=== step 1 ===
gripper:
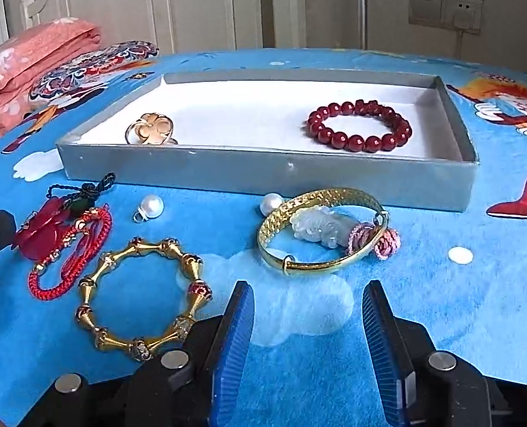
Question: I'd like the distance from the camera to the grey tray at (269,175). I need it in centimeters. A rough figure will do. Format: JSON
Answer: {"value_cm": 20}

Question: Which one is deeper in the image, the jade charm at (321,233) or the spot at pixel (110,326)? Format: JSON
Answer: {"value": "jade charm at (321,233)"}

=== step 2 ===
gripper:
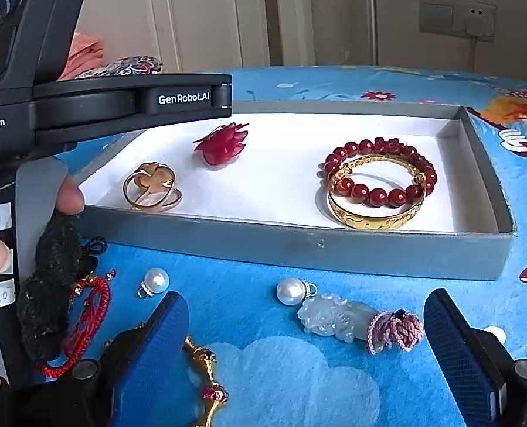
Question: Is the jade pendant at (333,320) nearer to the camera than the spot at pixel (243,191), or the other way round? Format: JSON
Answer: {"value": "jade pendant at (333,320)"}

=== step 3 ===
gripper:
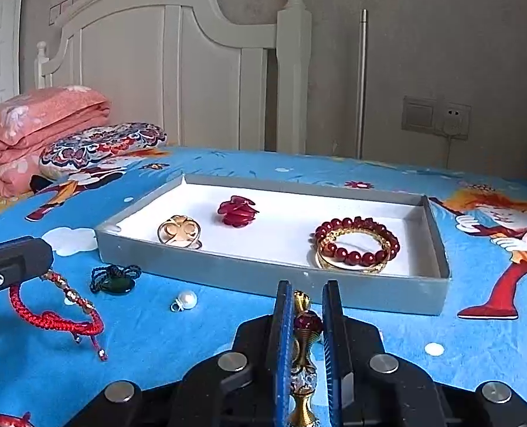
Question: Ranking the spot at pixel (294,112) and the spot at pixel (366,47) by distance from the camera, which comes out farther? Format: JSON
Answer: {"value": "spot at pixel (294,112)"}

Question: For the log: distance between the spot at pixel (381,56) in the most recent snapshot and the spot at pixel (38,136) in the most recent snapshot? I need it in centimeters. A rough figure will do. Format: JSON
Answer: {"value_cm": 109}

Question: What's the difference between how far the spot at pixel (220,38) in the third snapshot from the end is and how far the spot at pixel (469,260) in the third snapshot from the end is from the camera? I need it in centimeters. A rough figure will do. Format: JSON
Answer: {"value_cm": 79}

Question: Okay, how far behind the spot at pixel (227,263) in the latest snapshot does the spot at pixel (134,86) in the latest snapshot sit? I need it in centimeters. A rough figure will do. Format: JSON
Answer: {"value_cm": 96}

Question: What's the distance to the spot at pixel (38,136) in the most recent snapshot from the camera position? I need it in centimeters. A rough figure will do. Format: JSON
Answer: {"value_cm": 103}

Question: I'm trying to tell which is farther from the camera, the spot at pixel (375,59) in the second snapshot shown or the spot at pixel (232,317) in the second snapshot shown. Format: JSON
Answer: {"value": "spot at pixel (375,59) in the second snapshot shown"}

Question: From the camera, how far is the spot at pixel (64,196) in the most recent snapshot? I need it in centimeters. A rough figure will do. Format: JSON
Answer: {"value_cm": 47}

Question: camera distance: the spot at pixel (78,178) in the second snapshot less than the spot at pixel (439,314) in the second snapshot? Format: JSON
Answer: {"value": false}

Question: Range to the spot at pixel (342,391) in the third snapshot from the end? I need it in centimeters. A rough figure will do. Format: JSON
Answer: {"value_cm": 11}

